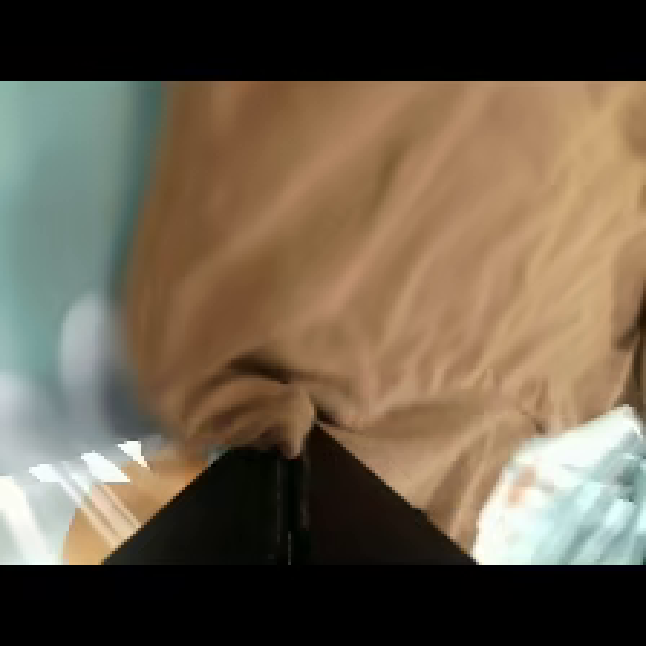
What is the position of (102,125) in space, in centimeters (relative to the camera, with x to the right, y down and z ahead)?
(-3.0, -3.2, 10.6)

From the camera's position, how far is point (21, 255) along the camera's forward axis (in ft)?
0.353

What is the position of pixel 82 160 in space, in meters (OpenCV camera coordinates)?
(-0.034, -0.027, 0.106)

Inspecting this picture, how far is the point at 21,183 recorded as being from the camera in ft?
0.335

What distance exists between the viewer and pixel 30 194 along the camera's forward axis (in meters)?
0.104

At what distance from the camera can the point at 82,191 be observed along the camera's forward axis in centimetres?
10.9

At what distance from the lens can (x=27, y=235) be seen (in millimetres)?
107

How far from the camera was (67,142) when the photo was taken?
4.08 inches

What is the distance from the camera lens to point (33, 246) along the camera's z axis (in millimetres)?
108

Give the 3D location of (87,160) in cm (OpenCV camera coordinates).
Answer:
(-3.3, -2.7, 10.7)

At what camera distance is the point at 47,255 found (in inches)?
4.35

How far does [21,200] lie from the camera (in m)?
0.103
